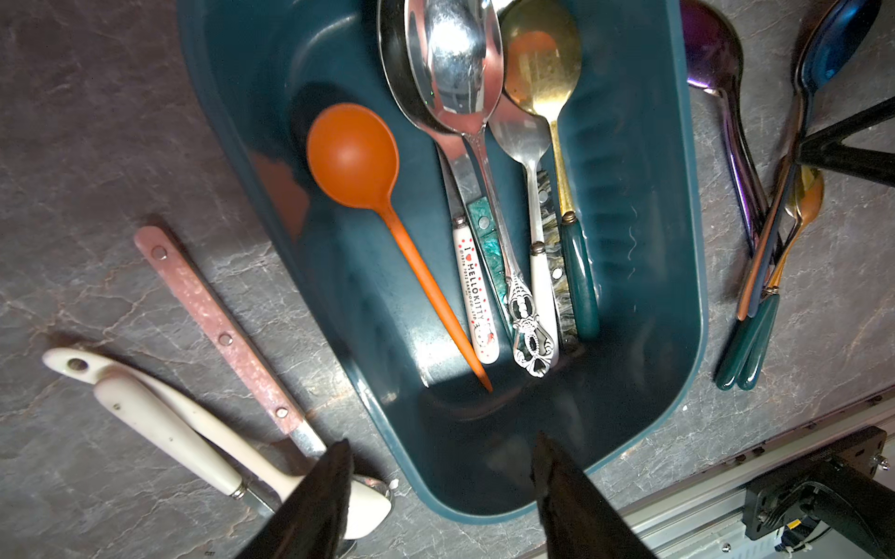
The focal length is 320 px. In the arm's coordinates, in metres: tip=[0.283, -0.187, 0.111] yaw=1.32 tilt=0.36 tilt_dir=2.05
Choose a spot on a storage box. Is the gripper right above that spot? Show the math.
Storage box: pixel (643, 194)
Where the gripper would land: (400, 331)
Gap right in the image ≈ 0.119 m
Gap up in the image ≈ 0.073 m
Image right, in the arm's axes = (cos(yaw), sin(yaw)) = (cos(1.32), sin(1.32)) = (0.248, 0.969)
Image up, in the arm's axes = (-sin(yaw), cos(yaw)) = (-0.969, 0.248)
Move = gap right × image right + gap up × image up = 0.119 × (0.248, 0.969) + 0.073 × (-0.969, 0.248) = (-0.041, 0.133) m
Goal = tip + move = (0.283, -0.187) + (-0.041, 0.133) = (0.242, -0.054) m
Length of the move = √((-0.041)² + 0.133²) = 0.139 m
Lined up (within 0.02 m)? 0.139 ≥ 0.02, so no
